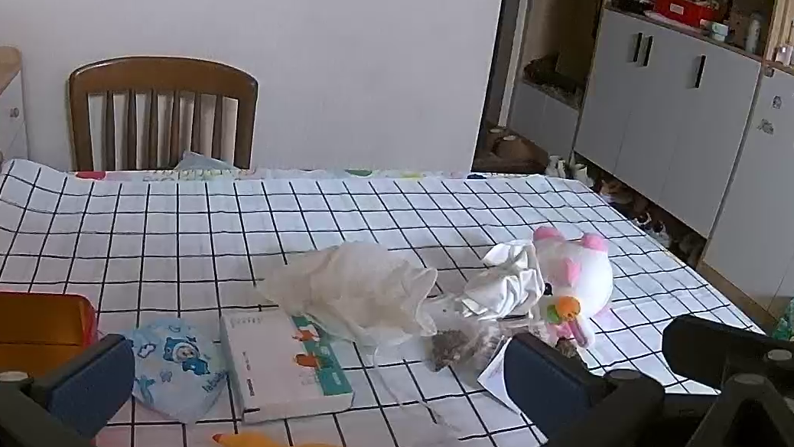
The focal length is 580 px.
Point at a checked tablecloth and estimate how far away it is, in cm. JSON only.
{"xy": [174, 244], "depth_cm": 62.3}
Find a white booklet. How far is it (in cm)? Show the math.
Pixel: (285, 367)
Opposite edges: (234, 369), (337, 356)
Span in pixels = √((337 − 234)² + (369 − 356)²) = 104 px
Actual span ≈ 8.3 cm
Depth = focal length × actual span / span in pixels = 580 × 8.3 / 104 = 46.3 cm
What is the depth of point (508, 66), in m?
3.28
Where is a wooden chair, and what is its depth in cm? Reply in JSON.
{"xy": [163, 114], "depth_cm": 135.3}
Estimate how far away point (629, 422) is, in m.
0.07
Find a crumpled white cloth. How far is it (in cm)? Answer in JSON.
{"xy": [354, 290], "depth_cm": 48.3}
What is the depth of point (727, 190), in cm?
193.3
